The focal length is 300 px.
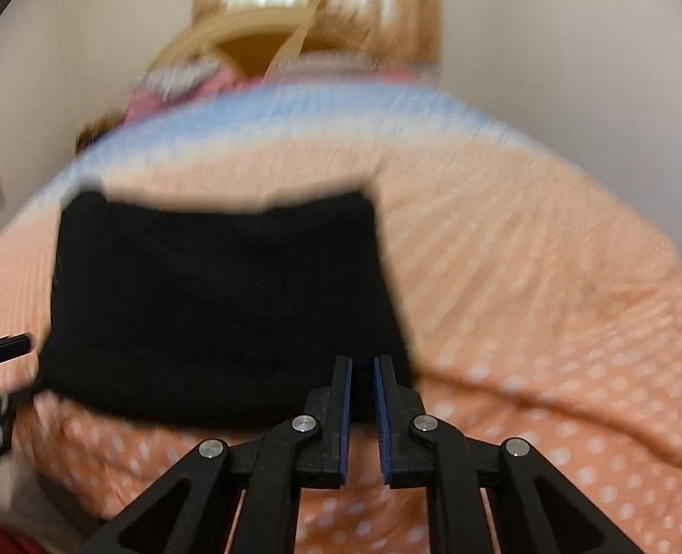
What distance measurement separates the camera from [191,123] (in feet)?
2.233

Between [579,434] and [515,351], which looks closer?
[579,434]

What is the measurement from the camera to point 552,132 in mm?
1058

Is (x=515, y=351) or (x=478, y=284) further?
(x=478, y=284)

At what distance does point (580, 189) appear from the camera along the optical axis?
0.309m

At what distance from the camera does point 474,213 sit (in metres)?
0.240

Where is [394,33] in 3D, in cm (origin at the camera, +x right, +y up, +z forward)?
(27.5, 138.2, 127.7)

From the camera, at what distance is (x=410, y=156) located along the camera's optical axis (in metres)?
0.365

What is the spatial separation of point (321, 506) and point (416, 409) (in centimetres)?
6.6

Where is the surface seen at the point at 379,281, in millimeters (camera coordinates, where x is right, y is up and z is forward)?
(23, -3, 181)

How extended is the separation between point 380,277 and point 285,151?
0.295 m

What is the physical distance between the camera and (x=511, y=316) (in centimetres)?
16.8

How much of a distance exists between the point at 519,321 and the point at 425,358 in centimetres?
7.0

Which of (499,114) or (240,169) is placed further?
(499,114)

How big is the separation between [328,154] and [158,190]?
0.776 ft

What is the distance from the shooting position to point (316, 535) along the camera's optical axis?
89 millimetres

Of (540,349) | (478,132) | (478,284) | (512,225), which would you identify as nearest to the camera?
(540,349)

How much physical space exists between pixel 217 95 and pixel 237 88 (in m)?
0.118

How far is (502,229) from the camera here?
223mm

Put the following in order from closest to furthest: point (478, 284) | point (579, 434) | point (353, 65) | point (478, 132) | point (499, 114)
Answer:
point (579, 434)
point (478, 284)
point (478, 132)
point (353, 65)
point (499, 114)

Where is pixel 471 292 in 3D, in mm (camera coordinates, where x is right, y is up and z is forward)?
(84, -10, 182)

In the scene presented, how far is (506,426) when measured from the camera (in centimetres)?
12.0

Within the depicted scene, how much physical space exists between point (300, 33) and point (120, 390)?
1827mm
